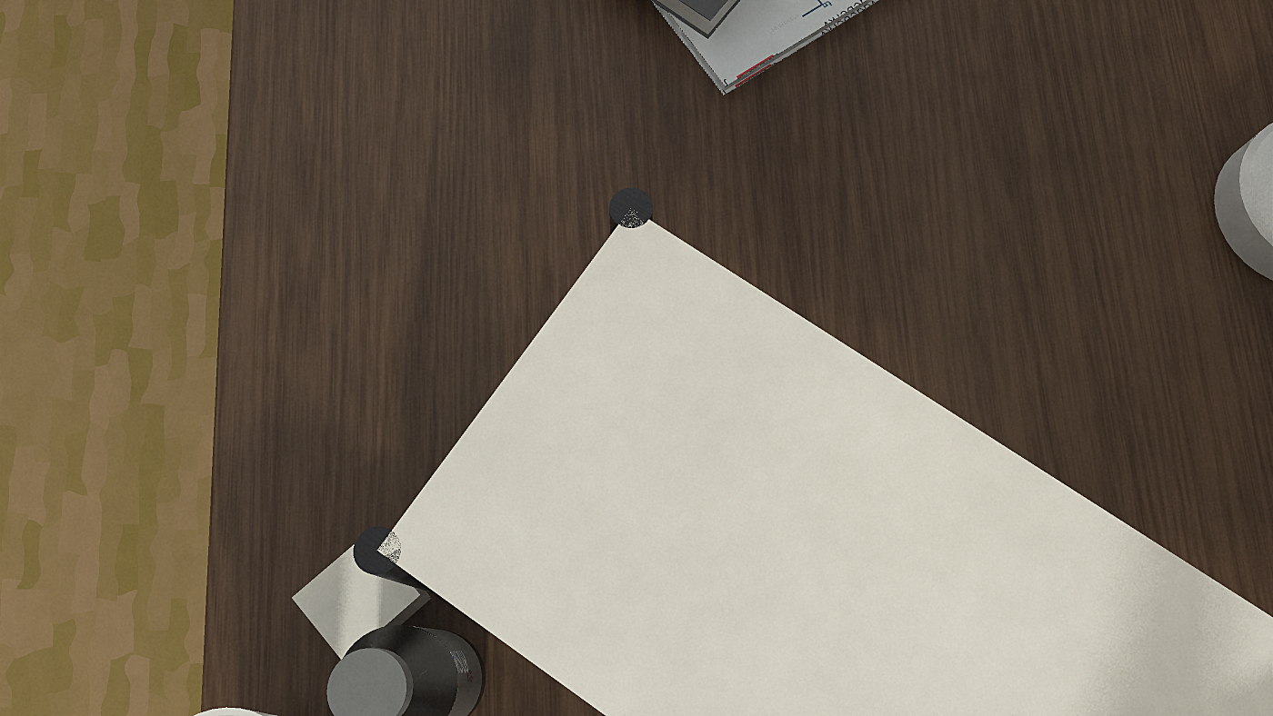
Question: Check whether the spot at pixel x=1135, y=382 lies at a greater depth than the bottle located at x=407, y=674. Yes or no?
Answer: Yes.

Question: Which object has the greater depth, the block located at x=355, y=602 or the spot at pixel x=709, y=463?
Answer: The block located at x=355, y=602.

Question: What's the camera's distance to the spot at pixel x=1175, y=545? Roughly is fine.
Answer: 580 millimetres.

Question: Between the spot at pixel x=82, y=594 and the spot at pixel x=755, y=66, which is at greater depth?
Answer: The spot at pixel x=82, y=594.

